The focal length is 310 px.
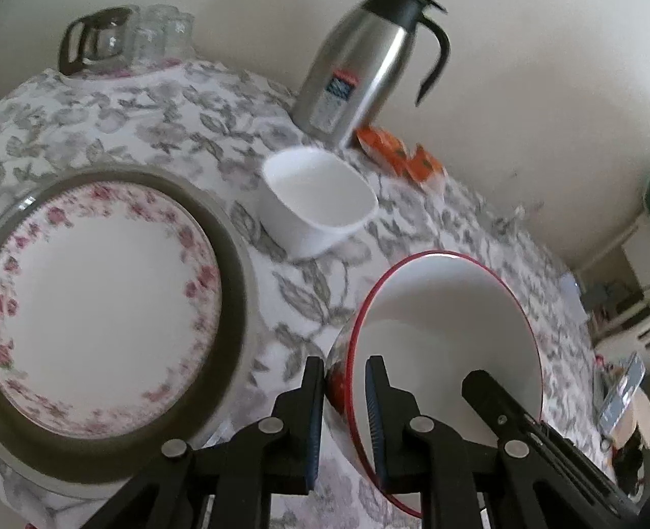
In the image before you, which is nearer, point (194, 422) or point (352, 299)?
point (194, 422)

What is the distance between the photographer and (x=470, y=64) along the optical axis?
450 mm

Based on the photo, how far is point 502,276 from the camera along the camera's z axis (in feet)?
1.497

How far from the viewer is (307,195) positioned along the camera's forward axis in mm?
364

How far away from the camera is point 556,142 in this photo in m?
0.496

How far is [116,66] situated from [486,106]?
681mm

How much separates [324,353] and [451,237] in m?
0.295

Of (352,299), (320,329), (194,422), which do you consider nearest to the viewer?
(194,422)

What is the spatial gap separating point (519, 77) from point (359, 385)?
2.036 feet

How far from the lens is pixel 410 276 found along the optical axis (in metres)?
0.145

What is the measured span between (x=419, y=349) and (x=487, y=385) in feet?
0.147

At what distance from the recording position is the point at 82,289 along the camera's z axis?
179 mm

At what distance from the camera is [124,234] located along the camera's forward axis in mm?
207

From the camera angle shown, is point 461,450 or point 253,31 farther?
point 253,31

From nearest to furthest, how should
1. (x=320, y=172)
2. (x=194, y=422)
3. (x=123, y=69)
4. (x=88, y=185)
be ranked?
(x=194, y=422), (x=88, y=185), (x=320, y=172), (x=123, y=69)

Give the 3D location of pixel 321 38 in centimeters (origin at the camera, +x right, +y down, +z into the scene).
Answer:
(-1.3, -42.7, 47.7)

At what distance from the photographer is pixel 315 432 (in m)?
0.079

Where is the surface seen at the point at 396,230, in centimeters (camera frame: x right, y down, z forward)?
(9.3, -4.6, 40.1)

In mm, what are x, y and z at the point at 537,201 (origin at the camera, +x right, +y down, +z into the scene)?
(371, -118, 452)

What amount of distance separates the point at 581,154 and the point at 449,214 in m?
0.402

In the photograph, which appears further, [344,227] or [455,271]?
[344,227]

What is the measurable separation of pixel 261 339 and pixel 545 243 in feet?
2.521

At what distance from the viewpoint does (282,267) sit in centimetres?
29.6
